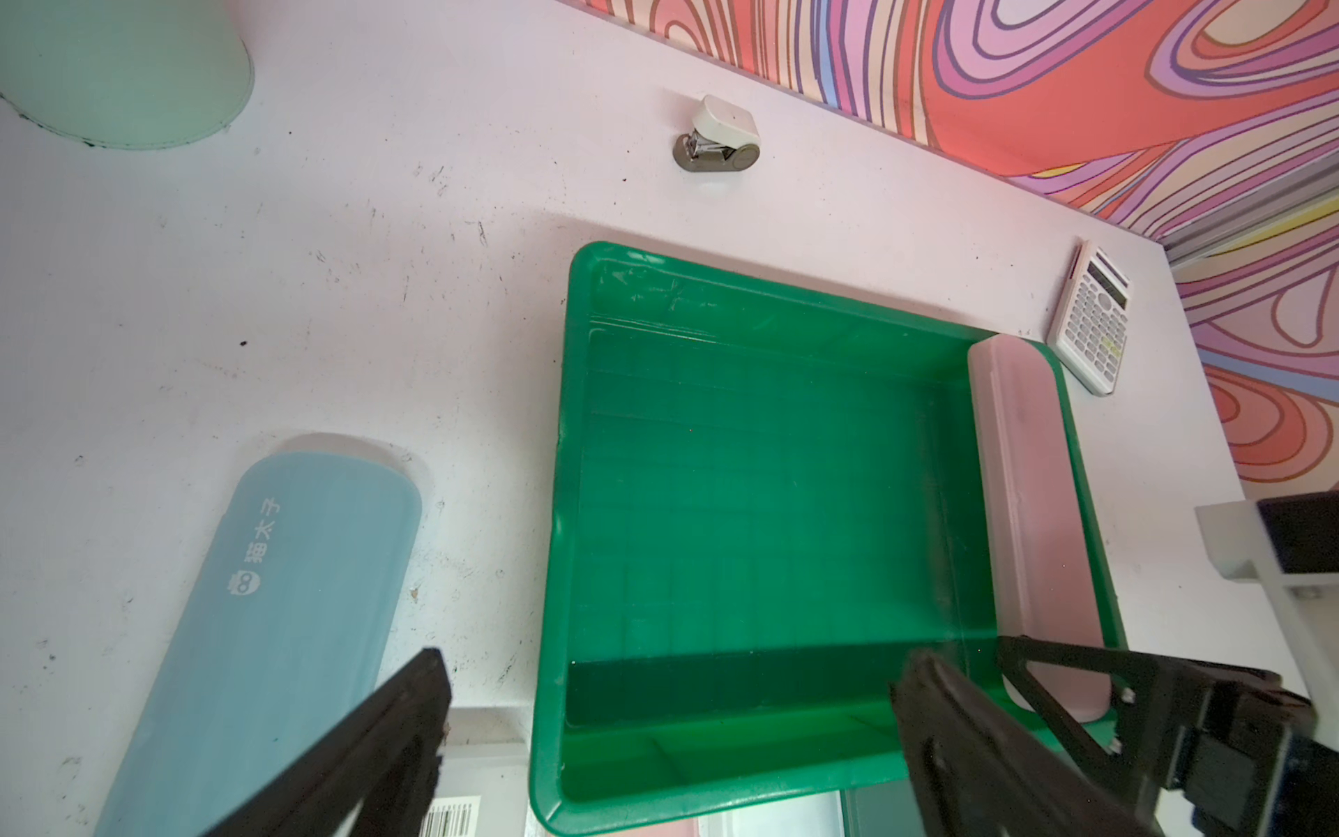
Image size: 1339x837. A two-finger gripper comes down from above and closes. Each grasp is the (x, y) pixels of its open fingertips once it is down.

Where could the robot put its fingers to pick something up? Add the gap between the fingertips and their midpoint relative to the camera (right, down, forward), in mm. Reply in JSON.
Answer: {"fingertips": [[666, 139], [771, 162]], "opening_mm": 90, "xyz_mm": [39, -188, 362]}

